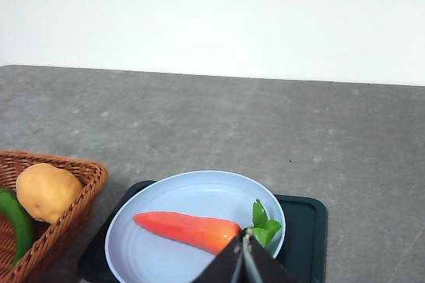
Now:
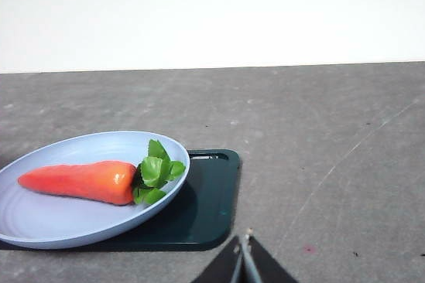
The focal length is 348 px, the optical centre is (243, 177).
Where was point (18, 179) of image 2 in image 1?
[134, 217]
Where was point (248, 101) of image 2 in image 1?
[330, 131]
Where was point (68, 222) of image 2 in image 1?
[180, 269]
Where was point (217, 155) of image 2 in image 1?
[304, 205]
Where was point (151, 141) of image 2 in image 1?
[254, 203]
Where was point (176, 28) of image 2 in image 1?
[260, 40]
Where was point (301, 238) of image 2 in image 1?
out of view
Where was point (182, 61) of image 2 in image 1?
[261, 71]
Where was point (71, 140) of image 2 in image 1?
[175, 178]
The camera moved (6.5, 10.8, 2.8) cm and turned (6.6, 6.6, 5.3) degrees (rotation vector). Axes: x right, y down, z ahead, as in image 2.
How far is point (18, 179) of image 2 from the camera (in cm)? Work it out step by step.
Match in image 1: (134, 217)
Lens distortion: small
Corrected for the turn = (134, 217) rotated by (-6.6, -6.6, -5.3) degrees = (92, 274)
Parallax in y = 274 − 179 = 95 px
Pixels from centre = 274 − 177 = 97 px
Depth = (focal length × move down − pixels from centre × move ahead) / parallax = (348 × 10.8 − 97 × 2.8) / 95 = (3758.4 − 271.6) / 95 = 3486.8 / 95 = 36.7 cm
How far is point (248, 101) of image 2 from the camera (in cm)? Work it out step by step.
Match in image 1: (330, 131)
Lens distortion: small
Corrected for the turn = (330, 131) rotated by (-6.6, -6.6, -5.3) degrees = (285, 166)
Parallax in y = 166 − 101 = 65 px
Pixels from centre = 166 − 177 = -11 px
Depth = (focal length × move down − pixels from centre × move ahead) / parallax = (348 × 10.8 − (-11) × 2.8) / 65 = (3758.4 − (-30.8)) / 65 = 3789.2 / 65 = 58.3 cm
